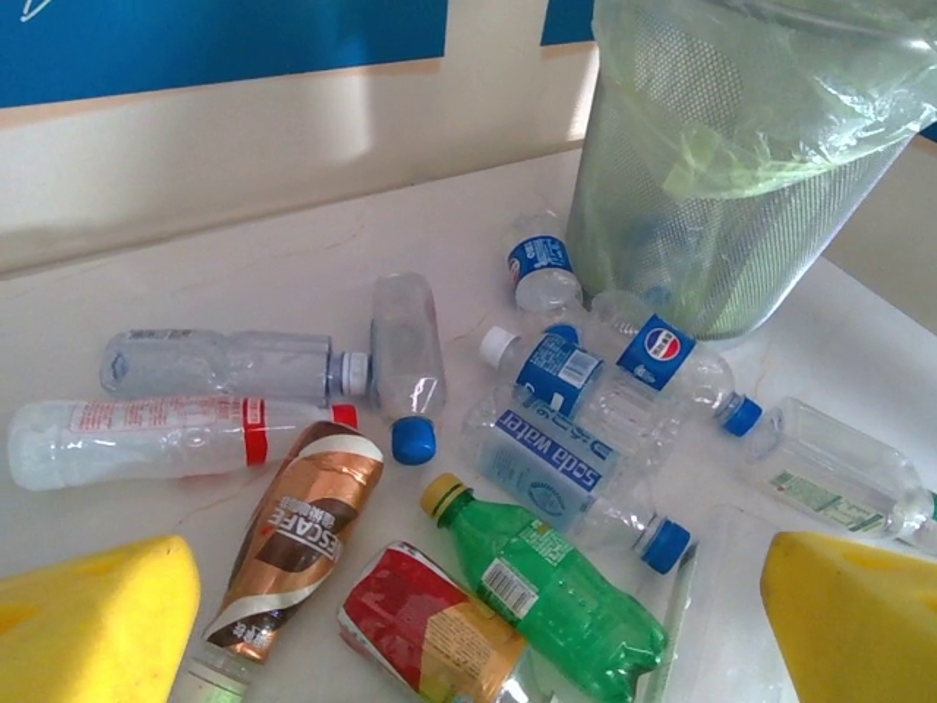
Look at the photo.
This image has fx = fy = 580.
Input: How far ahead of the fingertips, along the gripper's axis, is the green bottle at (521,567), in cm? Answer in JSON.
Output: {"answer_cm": 16.4}
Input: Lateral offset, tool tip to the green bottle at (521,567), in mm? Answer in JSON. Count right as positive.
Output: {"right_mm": 26}
